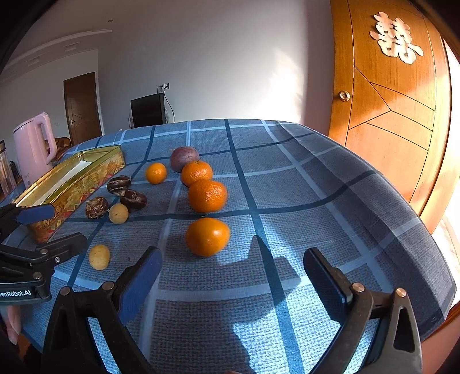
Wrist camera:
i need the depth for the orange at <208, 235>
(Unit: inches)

5.8 inches

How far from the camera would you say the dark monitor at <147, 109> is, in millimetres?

1717 millimetres

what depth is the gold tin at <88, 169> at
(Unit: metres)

0.244 metres

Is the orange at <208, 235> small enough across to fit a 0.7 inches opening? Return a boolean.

false

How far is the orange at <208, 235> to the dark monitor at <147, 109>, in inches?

84.0 inches

